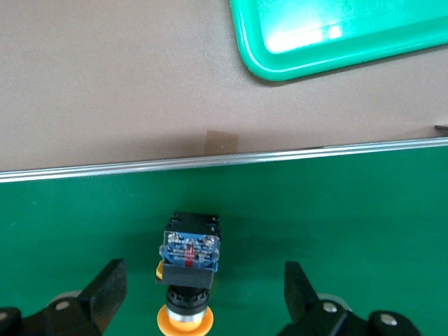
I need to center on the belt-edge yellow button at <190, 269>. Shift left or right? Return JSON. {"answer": "left"}
